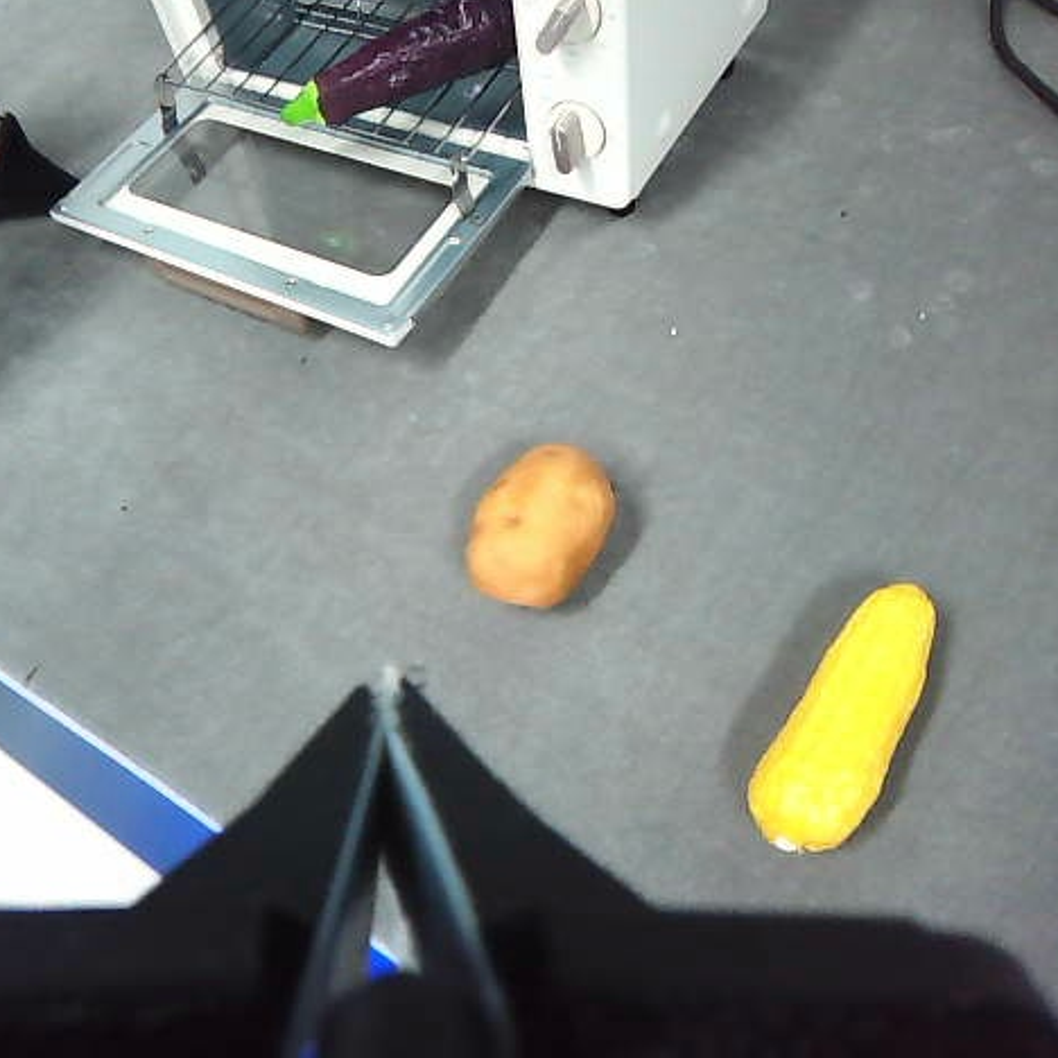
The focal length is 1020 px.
Q1. Determine the distance from the potato at (543,521) to the yellow corn cob at (819,774).
A1. Approximately 0.158 m.

Q2. Jaw opening for the potato at (543,521)?
A2. Approximately 0.061 m.

Q3. Distance of the yellow corn cob at (819,774) from the lens?
A3. About 0.409 m.

Q4. Along whichever side is longest, how long is the yellow corn cob at (819,774)?
A4. around 0.129 m

Q5. Which is closer to the camera if you compare the potato at (543,521) and the eggplant at (457,39)?
A5. Should be the potato.

